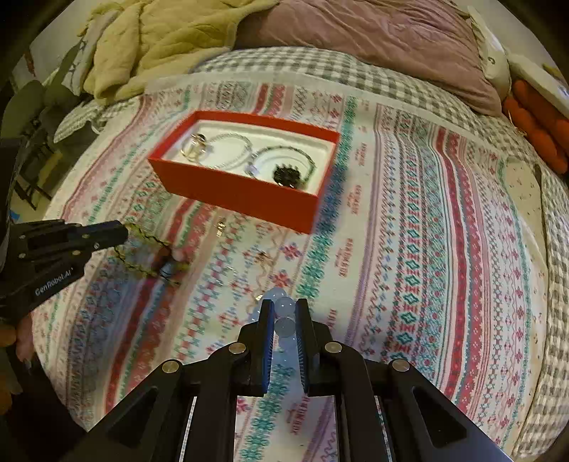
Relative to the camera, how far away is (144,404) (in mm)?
44

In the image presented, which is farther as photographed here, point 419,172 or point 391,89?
point 391,89

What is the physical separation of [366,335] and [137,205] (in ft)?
0.927

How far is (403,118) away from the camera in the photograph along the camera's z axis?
0.268 meters

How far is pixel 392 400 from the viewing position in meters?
0.050

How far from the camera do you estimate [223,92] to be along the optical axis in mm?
308

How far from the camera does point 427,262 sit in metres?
0.187

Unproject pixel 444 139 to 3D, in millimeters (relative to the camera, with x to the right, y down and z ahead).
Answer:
(267, -186, 262)

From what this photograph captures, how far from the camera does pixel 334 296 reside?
17.8 centimetres

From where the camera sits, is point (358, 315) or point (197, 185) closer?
point (358, 315)

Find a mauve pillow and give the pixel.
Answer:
(373,43)

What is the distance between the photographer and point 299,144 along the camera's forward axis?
0.210m

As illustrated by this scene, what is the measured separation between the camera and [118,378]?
0.139 meters

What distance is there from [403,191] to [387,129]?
0.144 meters

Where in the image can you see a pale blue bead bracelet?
(285, 325)

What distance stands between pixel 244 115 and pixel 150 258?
0.182 meters

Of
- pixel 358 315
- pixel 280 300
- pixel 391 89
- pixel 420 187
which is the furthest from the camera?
pixel 391 89

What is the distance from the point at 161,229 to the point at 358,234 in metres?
0.202

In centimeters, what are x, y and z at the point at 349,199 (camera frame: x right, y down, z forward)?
(6.9, -5.4, 22.4)
